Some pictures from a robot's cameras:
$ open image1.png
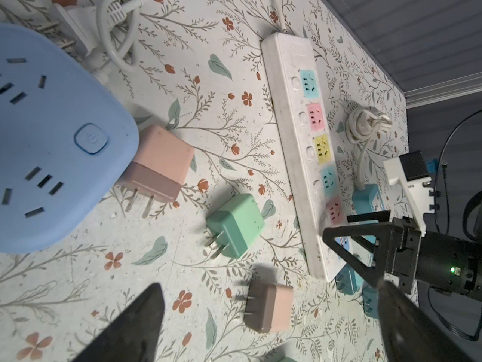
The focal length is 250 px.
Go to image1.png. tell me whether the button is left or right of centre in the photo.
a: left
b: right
a
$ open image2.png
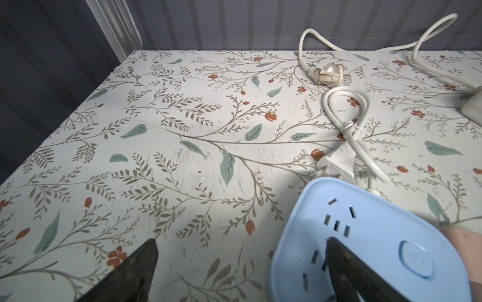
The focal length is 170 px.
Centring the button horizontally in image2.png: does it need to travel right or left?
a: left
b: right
a
